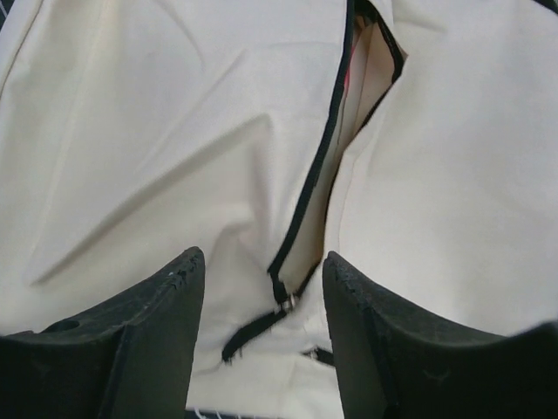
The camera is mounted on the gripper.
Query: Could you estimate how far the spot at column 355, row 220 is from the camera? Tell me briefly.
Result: The spot at column 355, row 220 lies at roughly 249mm from the camera.
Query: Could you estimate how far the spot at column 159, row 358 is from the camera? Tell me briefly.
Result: The spot at column 159, row 358 lies at roughly 88mm from the camera.
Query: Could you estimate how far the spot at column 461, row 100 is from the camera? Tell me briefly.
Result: The spot at column 461, row 100 lies at roughly 264mm from the camera.
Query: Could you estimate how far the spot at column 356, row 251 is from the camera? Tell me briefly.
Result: The spot at column 356, row 251 lies at roughly 247mm from the camera.
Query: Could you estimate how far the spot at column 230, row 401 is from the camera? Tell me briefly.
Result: The spot at column 230, row 401 lies at roughly 248mm from the camera.
